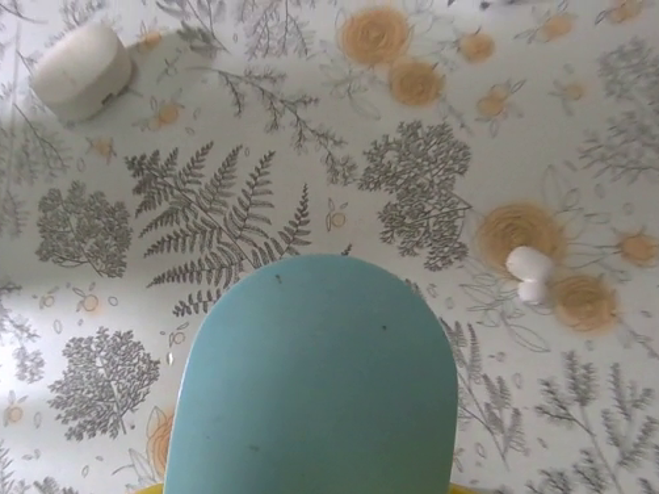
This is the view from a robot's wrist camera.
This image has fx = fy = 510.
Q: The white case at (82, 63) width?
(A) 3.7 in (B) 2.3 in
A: B
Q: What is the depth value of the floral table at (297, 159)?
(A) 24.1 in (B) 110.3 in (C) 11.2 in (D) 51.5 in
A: C
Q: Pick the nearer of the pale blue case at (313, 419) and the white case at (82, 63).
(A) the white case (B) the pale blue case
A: B
